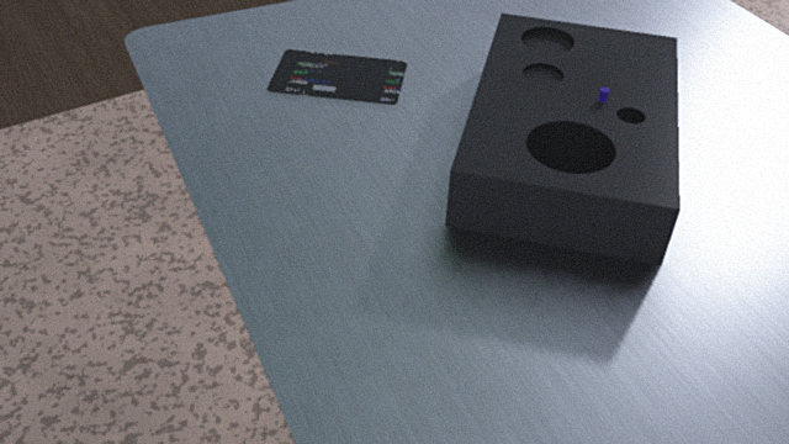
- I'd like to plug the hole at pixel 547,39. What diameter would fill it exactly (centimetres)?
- ~3.4 cm
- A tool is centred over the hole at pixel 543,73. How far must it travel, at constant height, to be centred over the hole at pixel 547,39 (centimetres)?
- ~4.2 cm
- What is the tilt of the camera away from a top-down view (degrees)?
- ~49°
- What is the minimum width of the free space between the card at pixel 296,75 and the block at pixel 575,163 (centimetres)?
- ~5.3 cm
